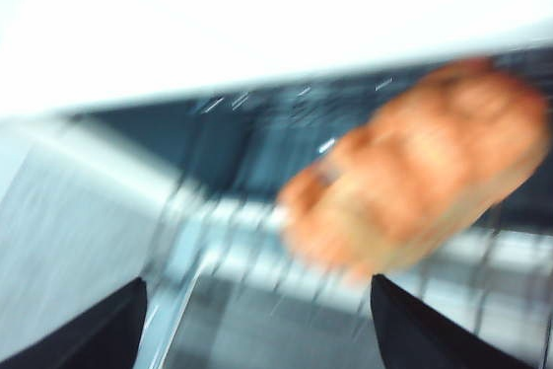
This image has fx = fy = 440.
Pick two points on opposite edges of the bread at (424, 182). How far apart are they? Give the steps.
Physical span ≈ 5.7 cm
Edges: (373, 114), (461, 231)
Span in the image = √((461 − 373)² + (231 − 114)²) = 146 px
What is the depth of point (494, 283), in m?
0.234
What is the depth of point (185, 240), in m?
0.397
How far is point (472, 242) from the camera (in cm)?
20.8
